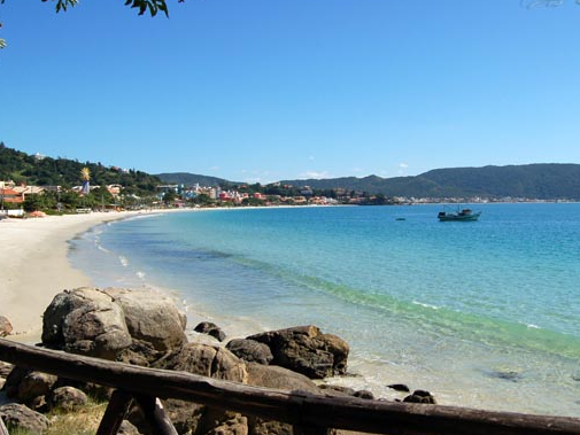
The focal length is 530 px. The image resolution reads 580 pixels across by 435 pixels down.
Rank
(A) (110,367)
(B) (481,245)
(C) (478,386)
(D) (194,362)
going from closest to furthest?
(A) (110,367)
(D) (194,362)
(C) (478,386)
(B) (481,245)

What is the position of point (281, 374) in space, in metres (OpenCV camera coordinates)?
(-0.12, 2.43, 8.18)

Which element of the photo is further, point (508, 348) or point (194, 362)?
point (508, 348)

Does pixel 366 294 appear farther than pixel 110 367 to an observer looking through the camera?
Yes

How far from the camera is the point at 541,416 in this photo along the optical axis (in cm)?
190

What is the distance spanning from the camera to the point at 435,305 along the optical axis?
19042mm

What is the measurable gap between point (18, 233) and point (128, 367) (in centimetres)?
5452

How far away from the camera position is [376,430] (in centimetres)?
216

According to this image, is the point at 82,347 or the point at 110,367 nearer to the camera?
the point at 110,367

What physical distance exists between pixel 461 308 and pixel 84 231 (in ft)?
184

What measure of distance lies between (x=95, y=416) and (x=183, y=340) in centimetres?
373

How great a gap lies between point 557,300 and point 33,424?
766 inches

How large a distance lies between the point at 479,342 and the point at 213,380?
12.6m

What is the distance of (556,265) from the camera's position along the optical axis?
31.8 m

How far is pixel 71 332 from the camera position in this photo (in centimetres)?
875

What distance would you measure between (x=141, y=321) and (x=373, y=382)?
4.66 metres

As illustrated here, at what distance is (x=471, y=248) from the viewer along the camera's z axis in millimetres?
44432

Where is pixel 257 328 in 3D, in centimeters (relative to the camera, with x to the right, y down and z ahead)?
(-92, 321, 1528)

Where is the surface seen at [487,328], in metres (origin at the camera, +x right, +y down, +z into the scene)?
(5.85, 3.30, 15.37)

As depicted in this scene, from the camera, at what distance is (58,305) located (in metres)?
9.61

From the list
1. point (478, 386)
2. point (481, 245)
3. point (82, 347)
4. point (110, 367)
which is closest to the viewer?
point (110, 367)

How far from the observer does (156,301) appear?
1046 centimetres

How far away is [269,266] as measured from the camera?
103 feet
